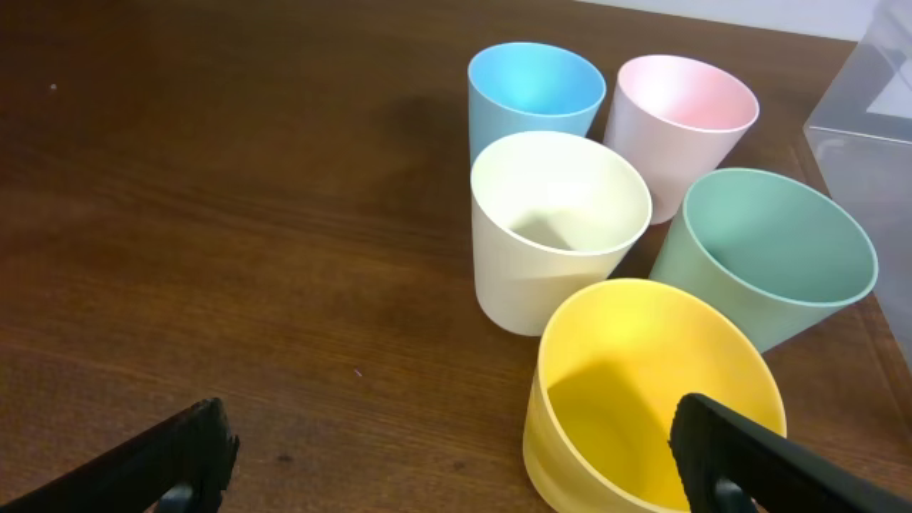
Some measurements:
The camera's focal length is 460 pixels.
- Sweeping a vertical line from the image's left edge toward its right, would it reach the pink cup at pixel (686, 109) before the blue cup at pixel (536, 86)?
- No
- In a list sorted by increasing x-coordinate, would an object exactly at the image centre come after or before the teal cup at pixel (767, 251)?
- Before
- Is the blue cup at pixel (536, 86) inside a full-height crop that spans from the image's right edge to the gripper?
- Yes
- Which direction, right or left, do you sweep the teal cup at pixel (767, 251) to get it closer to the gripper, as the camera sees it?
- Left
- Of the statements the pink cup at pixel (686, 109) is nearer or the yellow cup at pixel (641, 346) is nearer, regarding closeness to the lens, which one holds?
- The yellow cup is nearer
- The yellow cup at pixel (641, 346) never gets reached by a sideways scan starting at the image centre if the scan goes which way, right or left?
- Left
